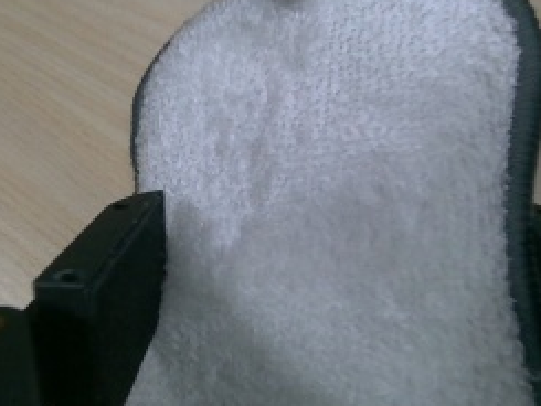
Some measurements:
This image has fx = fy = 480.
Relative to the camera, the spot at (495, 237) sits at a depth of 3 inches.
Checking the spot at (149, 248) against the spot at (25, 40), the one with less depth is the spot at (149, 248).
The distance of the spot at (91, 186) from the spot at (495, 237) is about 4 inches.
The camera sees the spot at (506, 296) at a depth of 3 inches.
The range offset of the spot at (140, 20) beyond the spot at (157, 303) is 2 inches.
